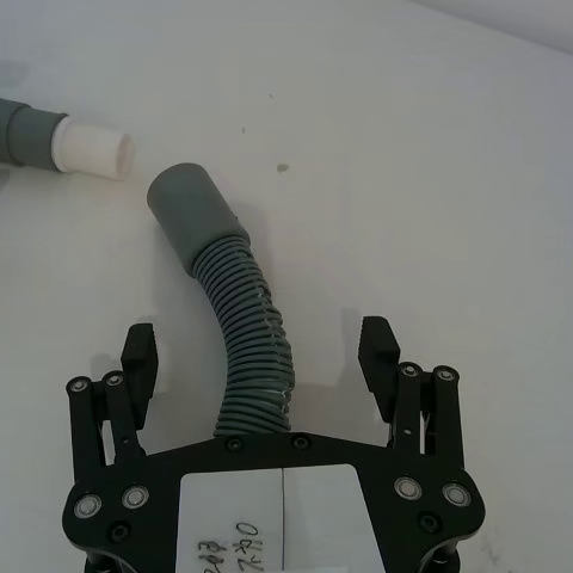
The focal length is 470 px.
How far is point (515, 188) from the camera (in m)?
0.20
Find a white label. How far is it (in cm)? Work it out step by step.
Location: (281, 513)
Opposite edges: (179, 518), (369, 518)
Span in pixels = 369 - 179 = 190 px
Physical span ≈ 3.9 cm
Depth = focal length · physical span / span in pixels = 470 · 3.9 / 190 = 9.6 cm
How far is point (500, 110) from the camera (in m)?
0.22
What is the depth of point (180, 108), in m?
0.21
